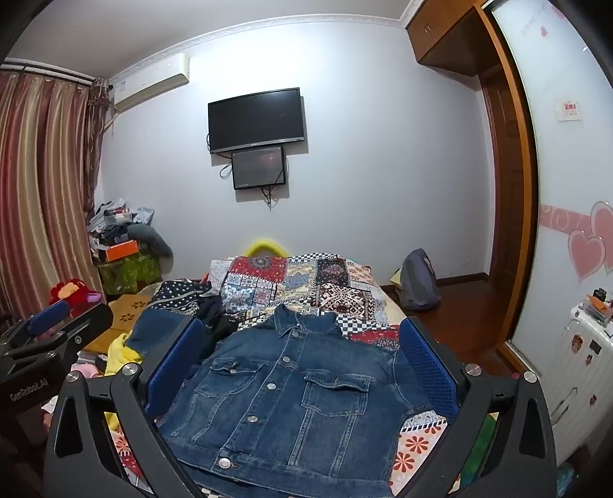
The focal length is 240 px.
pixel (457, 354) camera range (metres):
1.0
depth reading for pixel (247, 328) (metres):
0.7
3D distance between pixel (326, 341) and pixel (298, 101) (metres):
1.6
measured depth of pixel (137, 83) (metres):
1.3
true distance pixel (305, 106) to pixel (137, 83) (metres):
1.6
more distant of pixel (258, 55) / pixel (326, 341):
pixel (258, 55)
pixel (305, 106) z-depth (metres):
1.5
